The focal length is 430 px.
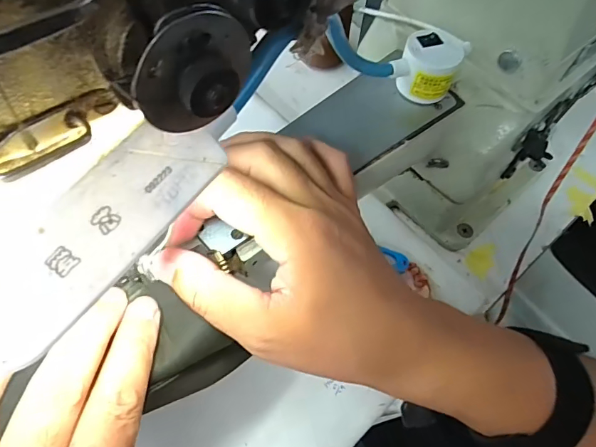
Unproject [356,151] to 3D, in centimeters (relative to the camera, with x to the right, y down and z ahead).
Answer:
(3.6, -4.5, 26.5)

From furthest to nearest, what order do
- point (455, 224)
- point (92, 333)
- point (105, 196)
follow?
point (455, 224)
point (92, 333)
point (105, 196)

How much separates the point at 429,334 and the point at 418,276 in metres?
0.160

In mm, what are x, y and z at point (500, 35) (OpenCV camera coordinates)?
(128, -118, 265)

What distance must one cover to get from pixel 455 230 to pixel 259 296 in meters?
0.266

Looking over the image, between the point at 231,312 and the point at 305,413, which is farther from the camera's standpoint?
the point at 305,413

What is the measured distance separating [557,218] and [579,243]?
191 millimetres

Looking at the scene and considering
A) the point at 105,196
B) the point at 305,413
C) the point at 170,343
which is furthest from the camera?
the point at 305,413

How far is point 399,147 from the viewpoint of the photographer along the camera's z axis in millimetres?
269

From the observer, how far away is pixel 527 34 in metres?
0.251

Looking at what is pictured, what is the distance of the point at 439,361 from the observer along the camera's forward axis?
19.9 cm

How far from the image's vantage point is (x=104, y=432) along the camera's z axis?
0.158 m

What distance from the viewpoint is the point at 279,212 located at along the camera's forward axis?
185mm

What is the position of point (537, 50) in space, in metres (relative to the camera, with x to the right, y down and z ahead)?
(0.146, -0.105, 0.254)

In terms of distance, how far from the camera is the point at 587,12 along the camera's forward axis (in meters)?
0.234

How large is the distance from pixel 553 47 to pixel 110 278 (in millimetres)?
270

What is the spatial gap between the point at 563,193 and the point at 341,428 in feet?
1.069

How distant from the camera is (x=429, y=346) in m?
0.197

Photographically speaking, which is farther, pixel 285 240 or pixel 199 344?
pixel 199 344

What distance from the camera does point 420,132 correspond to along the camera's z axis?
272 millimetres

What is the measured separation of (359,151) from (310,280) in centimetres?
11.3

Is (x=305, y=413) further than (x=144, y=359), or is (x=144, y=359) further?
(x=305, y=413)

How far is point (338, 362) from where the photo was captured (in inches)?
7.37
